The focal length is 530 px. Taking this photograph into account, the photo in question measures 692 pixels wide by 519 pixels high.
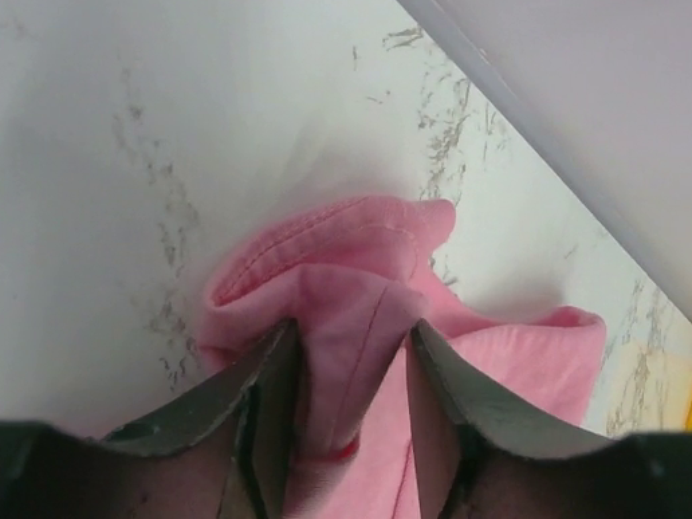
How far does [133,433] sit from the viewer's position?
0.07m

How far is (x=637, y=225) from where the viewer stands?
0.29 meters

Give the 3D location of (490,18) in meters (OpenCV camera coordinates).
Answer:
(0.046, -0.078, 0.168)

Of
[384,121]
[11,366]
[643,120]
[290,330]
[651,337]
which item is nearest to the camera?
[11,366]

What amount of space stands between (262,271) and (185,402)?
55 mm

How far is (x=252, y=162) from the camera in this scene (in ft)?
0.46

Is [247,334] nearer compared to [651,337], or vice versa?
[247,334]

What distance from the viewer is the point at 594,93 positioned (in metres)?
0.19

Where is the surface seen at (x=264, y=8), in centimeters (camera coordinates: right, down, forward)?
(-2.1, -6.4, 13.4)

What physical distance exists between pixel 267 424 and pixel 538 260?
0.589ft

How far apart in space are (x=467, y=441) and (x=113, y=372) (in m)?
0.09

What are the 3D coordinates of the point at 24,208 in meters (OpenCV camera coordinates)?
(-0.065, -0.010, 0.107)

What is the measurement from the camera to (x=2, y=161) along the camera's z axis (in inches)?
4.05

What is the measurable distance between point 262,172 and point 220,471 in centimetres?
8.9

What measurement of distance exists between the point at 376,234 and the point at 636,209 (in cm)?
18.4

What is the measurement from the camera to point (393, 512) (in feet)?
0.62

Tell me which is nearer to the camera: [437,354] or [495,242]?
[437,354]

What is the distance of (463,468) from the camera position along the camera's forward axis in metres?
0.07

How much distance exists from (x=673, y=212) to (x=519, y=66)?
130 mm

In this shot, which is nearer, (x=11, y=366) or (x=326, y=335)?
(x=11, y=366)

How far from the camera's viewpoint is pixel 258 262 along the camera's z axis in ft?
0.45

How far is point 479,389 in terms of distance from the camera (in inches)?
3.63

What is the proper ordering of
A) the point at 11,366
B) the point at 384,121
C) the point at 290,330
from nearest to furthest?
the point at 11,366, the point at 290,330, the point at 384,121
